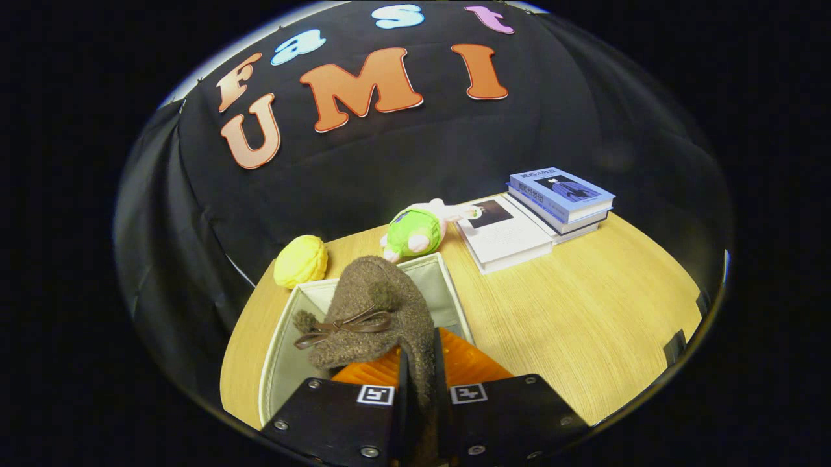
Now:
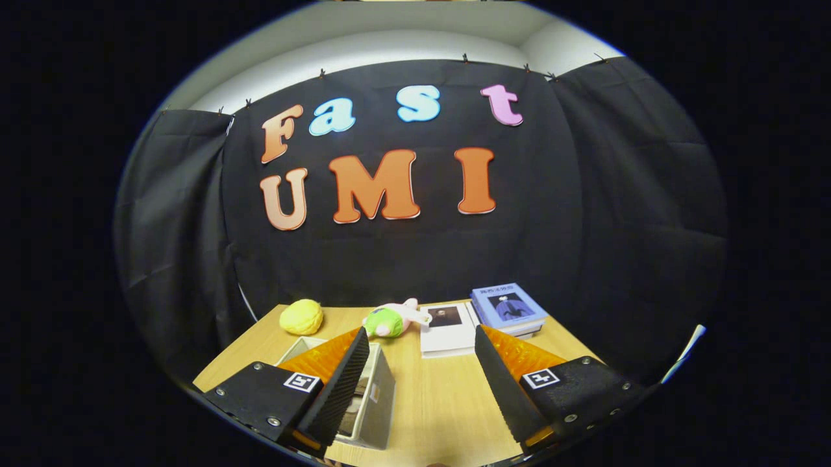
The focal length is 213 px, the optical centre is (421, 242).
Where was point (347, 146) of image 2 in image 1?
[319, 60]
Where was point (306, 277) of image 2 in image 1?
[295, 213]
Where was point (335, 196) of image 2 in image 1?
[313, 106]
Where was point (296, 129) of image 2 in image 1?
[255, 69]
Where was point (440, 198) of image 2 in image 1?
[444, 85]
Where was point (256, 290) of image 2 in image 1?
[245, 253]
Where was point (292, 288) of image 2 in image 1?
[282, 233]
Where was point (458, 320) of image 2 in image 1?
[507, 214]
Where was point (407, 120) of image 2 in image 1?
[388, 27]
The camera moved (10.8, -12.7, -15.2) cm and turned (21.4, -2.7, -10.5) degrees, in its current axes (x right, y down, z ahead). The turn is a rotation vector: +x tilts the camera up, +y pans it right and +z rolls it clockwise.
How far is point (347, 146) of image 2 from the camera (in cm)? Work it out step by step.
Same point in image 1: (319, 60)
Lens distortion: too large to triangulate
Depth by eye: about 76.9 cm
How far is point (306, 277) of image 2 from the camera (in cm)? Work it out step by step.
Same point in image 1: (295, 213)
Lens distortion: too large to triangulate
Depth by eye: about 87.0 cm
